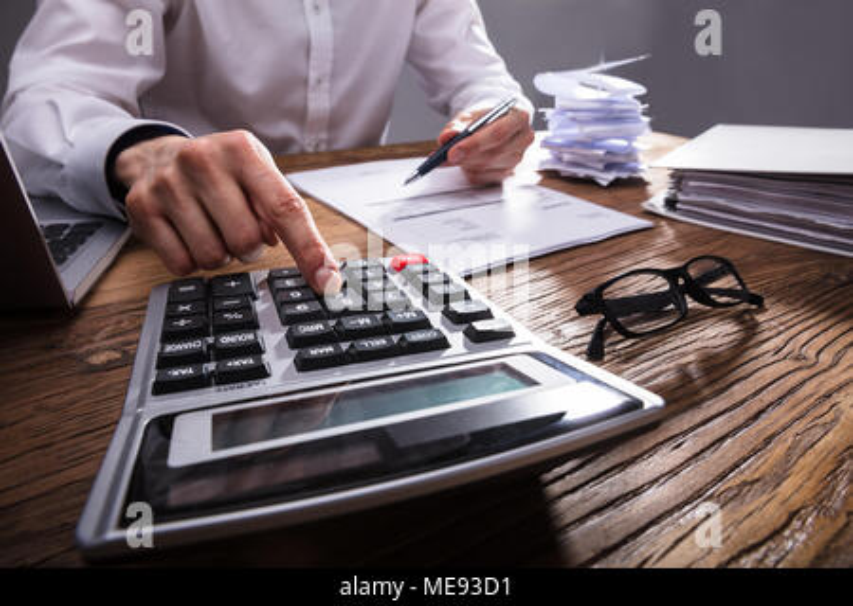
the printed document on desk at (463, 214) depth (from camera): 54cm
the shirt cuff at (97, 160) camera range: 50cm
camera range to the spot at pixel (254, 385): 29cm
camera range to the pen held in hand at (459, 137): 60cm
